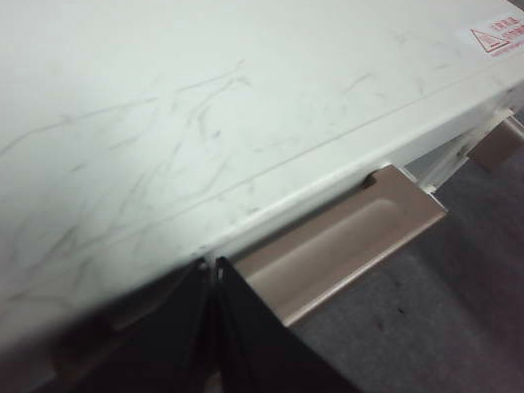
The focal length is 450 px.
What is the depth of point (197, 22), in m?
0.186
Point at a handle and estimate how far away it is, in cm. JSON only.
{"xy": [340, 243], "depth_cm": 14.6}
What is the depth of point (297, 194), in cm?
14.0
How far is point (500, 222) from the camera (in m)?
0.432
